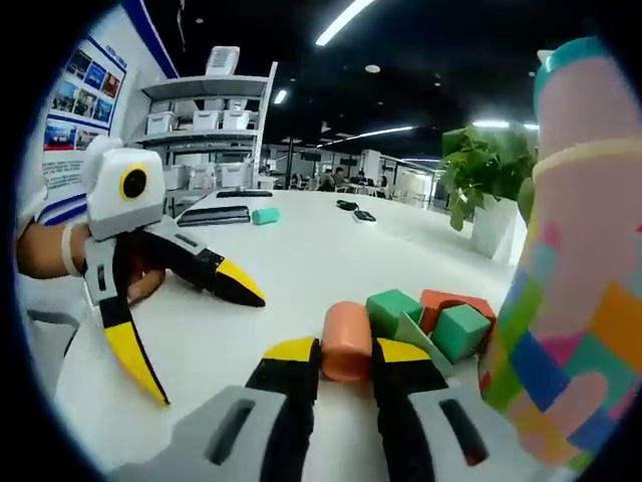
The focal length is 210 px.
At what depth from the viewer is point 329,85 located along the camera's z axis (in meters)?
3.015

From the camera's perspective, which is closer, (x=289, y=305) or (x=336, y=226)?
(x=289, y=305)

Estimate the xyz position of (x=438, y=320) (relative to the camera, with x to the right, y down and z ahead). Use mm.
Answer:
(68, 51, 125)

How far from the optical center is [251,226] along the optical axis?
1.274ft

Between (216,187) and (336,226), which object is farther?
(216,187)

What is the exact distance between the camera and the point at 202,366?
89 millimetres

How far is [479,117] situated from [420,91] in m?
1.353

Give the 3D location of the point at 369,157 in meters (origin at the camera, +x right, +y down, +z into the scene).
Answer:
(0.843, -2.412, 5.395)

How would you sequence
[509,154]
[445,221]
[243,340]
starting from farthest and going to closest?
[445,221] > [509,154] > [243,340]

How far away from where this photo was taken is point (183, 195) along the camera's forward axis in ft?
5.013

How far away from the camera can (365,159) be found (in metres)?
5.424

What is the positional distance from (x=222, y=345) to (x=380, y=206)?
881 mm

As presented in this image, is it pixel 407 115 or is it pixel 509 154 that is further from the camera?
pixel 407 115

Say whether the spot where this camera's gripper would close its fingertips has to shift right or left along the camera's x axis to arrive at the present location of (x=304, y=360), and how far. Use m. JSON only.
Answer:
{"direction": "left", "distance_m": 0.026}

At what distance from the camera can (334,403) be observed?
8.5 centimetres

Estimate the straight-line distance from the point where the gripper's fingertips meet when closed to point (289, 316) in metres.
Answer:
0.055

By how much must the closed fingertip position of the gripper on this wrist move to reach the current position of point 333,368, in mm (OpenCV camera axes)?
(-14, 7, -32)

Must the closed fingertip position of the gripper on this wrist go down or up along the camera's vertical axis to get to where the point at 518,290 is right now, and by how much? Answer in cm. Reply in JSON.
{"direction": "up", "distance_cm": 2.9}

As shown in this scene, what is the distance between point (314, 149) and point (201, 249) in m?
6.007

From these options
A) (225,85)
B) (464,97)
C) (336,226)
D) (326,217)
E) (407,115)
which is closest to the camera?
(336,226)

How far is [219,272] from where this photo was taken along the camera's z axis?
5.71 inches

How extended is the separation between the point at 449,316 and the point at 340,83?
4.008 meters

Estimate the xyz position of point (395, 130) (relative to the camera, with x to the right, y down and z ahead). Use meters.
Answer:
(1.443, -2.924, 4.658)

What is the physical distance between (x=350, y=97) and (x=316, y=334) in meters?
4.466

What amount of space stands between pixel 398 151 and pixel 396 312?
600.0 centimetres

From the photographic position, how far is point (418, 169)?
5363 millimetres

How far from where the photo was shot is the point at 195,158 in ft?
9.636
